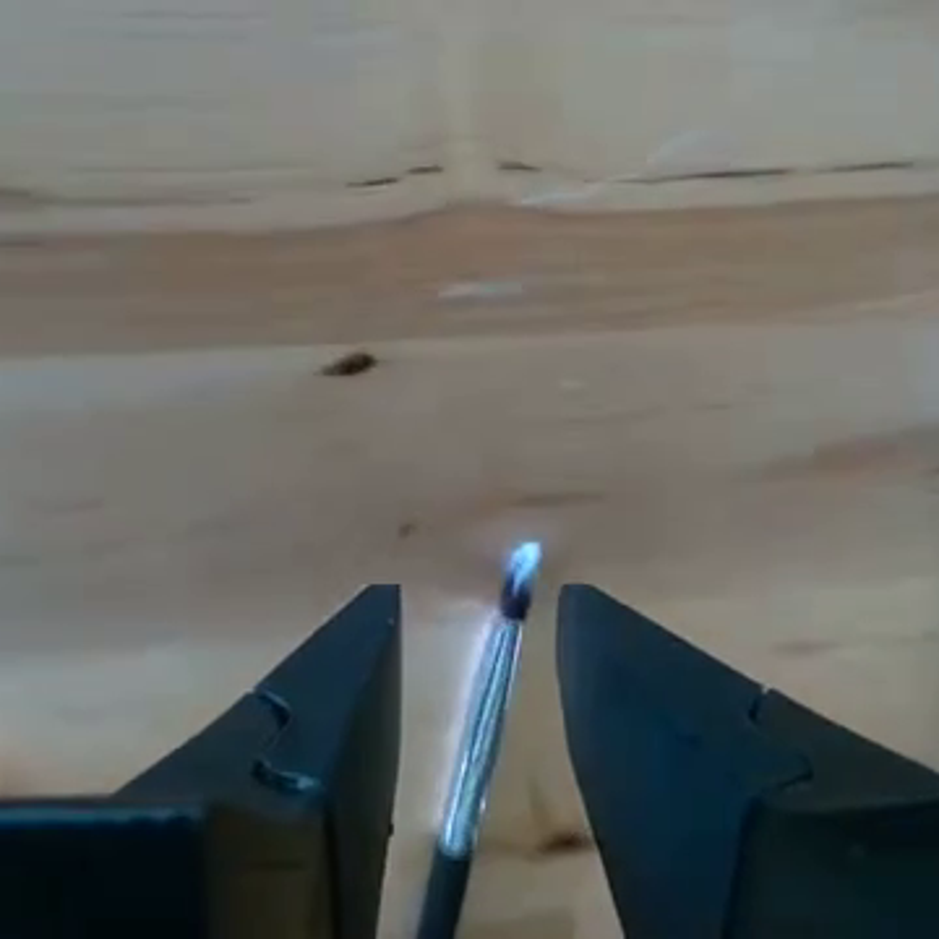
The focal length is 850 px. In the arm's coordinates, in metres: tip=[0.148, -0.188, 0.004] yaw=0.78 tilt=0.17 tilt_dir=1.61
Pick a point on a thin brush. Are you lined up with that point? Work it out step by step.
Thin brush: at (496, 663)
Where the gripper would land: (467, 565)
Gap right in the image ≈ 0.005 m
Gap up in the image ≈ -0.016 m
Image right, in the arm's axes = (cos(yaw), sin(yaw)) = (cos(0.78), sin(0.78)) = (0.711, 0.703)
Image up, in the arm's axes = (-sin(yaw), cos(yaw)) = (-0.703, 0.711)
Move = gap right · image right + gap up · image up = 0.005 · (0.711, 0.703) + (-0.016) · (-0.703, 0.711) = (0.015, -0.008) m
Target = tip + move = (0.148, -0.188) + (0.015, -0.008) = (0.163, -0.196) m
Distance to move = √(0.015² + (-0.008)²) = 0.017 m
Lined up (within 0.02 m)? 0.017 < 0.02, so yes
